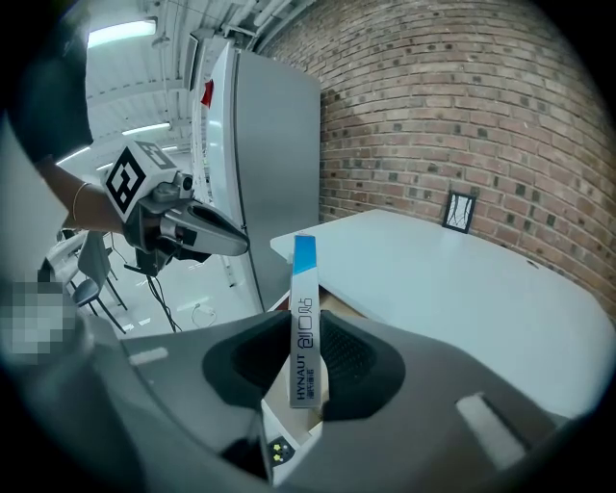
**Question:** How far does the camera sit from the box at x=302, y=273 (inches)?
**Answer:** 4.9

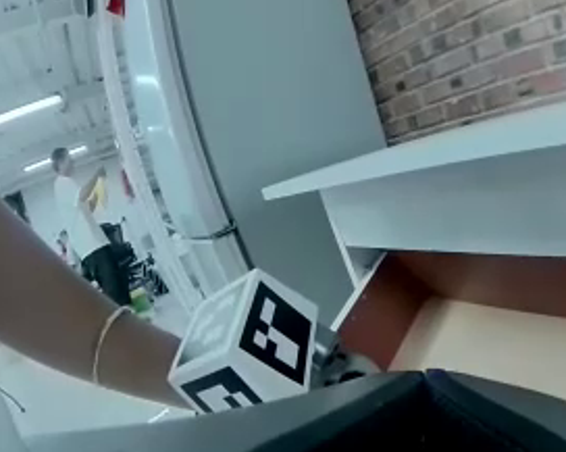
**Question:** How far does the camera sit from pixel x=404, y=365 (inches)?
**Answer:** 13.8

